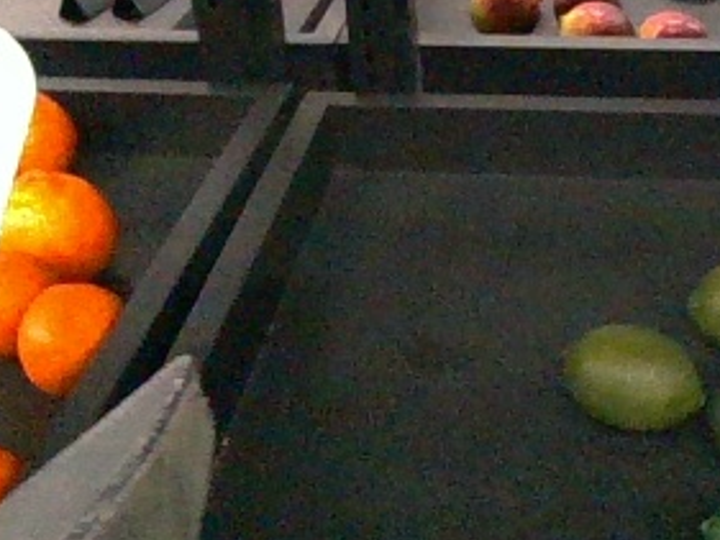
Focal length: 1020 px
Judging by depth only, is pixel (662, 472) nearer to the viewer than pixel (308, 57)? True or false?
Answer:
true
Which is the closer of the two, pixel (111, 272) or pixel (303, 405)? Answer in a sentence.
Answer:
Out of pixel (111, 272) and pixel (303, 405), closest to the camera is pixel (303, 405).
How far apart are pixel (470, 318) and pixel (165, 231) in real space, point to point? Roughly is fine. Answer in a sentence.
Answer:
The actual distance between pixel (470, 318) and pixel (165, 231) is close to 280 mm.
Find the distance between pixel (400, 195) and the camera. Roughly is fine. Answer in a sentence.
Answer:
The camera sees pixel (400, 195) at a depth of 887 mm.
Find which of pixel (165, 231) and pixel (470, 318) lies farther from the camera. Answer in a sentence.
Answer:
Comparing how far pixel (165, 231) and pixel (470, 318) are from the camera, the farther is pixel (165, 231).
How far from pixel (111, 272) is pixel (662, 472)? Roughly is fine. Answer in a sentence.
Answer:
Pixel (111, 272) lies at a distance from pixel (662, 472) of about 452 mm.
